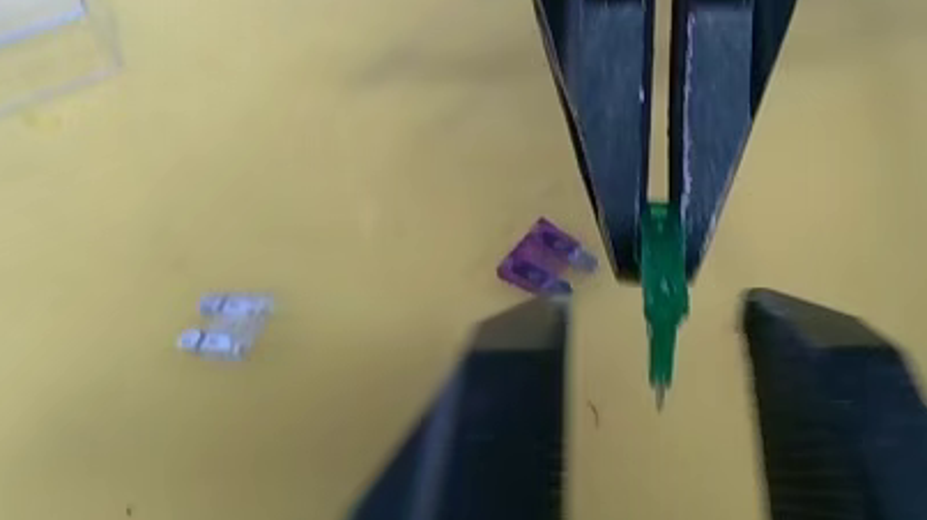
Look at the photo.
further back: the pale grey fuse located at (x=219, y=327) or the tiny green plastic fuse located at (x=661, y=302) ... pale grey fuse
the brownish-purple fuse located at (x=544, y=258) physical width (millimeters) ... 18
